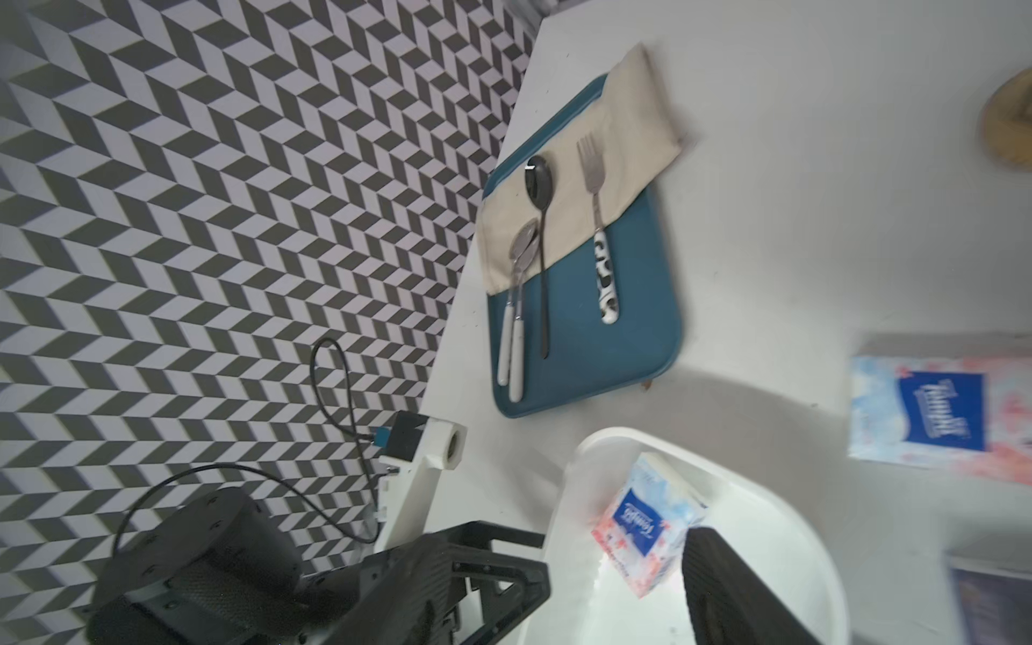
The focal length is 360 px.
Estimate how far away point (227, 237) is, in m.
0.41
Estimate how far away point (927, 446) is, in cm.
17.2
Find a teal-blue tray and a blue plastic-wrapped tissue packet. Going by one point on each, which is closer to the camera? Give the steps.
Teal-blue tray: at (600, 357), depth ≈ 31.7 cm
Blue plastic-wrapped tissue packet: at (657, 507), depth ≈ 23.4 cm
Compare the depths: 23.4 < 31.7
Closer to the camera: blue plastic-wrapped tissue packet
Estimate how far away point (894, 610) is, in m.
0.18
